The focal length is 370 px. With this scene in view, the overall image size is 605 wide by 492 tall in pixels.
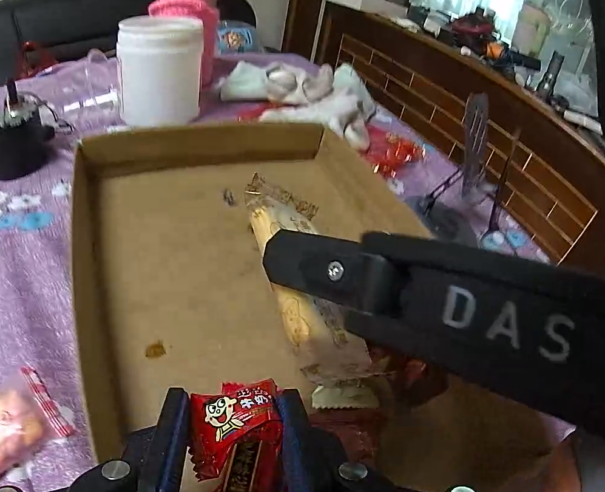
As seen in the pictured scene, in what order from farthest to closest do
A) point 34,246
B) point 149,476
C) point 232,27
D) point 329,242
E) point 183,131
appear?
1. point 232,27
2. point 183,131
3. point 34,246
4. point 329,242
5. point 149,476

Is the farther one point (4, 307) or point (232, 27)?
point (232, 27)

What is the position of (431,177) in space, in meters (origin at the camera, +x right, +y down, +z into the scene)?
(0.137, -0.074, 0.372)

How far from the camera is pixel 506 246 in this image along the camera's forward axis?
0.321 m

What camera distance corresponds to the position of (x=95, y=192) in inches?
9.42

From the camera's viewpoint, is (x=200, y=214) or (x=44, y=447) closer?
(x=44, y=447)

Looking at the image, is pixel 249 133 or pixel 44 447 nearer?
pixel 44 447

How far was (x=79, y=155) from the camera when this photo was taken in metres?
0.223

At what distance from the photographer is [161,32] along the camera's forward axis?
278mm

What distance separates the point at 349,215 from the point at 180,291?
148 mm

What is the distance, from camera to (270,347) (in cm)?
18.9

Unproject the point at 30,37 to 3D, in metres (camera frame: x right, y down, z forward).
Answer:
(-0.840, -0.752, 0.856)

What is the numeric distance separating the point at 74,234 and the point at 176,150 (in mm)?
123

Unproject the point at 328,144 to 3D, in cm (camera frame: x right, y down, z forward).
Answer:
(2.5, -8.9, 31.8)

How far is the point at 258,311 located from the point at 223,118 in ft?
0.809

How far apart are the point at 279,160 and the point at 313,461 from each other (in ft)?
0.898

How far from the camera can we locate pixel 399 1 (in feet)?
3.842

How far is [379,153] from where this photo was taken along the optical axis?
367 millimetres

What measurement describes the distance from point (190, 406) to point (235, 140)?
229mm

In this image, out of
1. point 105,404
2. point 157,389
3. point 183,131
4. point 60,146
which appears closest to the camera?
point 105,404

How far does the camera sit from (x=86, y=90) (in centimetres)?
37.9

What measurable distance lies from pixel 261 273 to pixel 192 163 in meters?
0.119

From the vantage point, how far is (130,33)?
0.897ft
